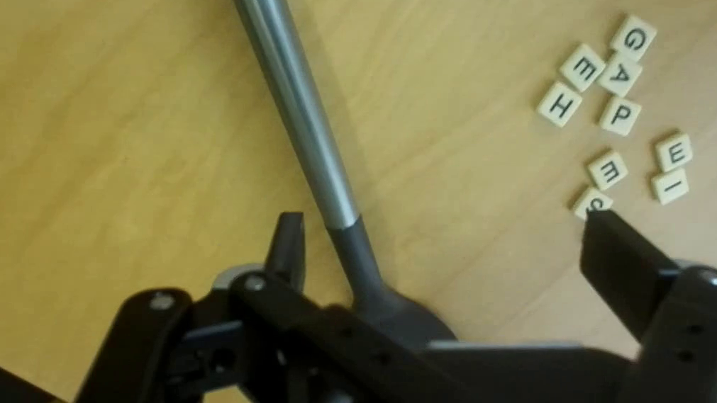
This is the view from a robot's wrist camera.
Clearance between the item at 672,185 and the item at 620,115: 3.8 centimetres
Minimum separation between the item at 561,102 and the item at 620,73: 1.2 centimetres
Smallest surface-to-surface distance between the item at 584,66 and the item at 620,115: 1.8 centimetres
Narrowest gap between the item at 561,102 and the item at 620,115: 1.9 centimetres
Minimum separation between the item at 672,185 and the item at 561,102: 7.4 centimetres
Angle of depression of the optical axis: 63 deg
